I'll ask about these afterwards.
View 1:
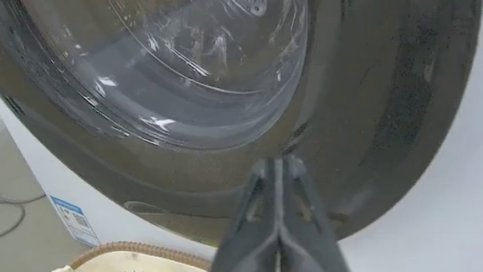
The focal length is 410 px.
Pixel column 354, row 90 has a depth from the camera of 9.9 in.
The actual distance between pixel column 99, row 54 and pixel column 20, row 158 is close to 27.7 in.
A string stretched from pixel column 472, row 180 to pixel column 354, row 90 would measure 4.5 in.
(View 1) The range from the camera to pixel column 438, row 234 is 12.6 in.
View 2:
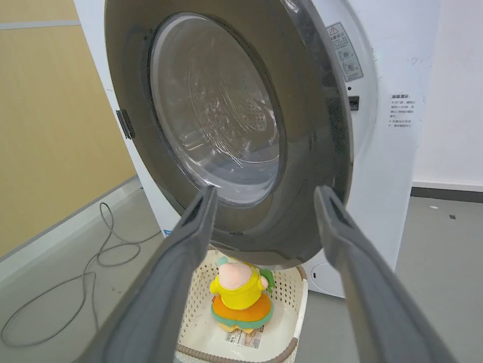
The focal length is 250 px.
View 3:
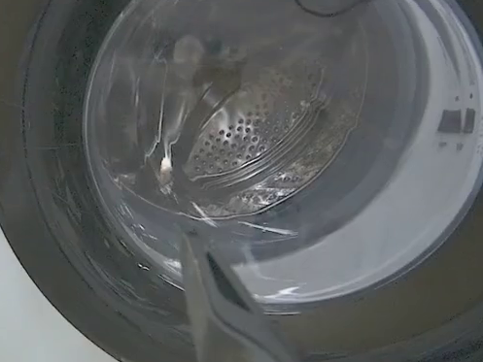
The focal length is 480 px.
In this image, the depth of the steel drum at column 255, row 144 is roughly 20.5 in.
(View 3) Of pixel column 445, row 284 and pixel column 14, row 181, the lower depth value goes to pixel column 14, row 181.
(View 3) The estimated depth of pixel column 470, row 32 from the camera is 18.4 in.
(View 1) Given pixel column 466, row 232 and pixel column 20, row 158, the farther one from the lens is pixel column 20, row 158.
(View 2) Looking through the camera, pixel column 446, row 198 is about 31.6 in away.
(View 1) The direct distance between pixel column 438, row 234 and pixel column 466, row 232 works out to 0.9 in.
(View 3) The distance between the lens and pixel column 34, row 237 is 16.6 in.
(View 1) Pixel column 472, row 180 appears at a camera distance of 10.9 in.
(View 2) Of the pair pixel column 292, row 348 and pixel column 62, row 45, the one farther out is pixel column 62, row 45.
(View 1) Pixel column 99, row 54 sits 17.3 in from the camera.
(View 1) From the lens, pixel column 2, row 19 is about 16.3 in away.
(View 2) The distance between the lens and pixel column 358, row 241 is 3.1 in.
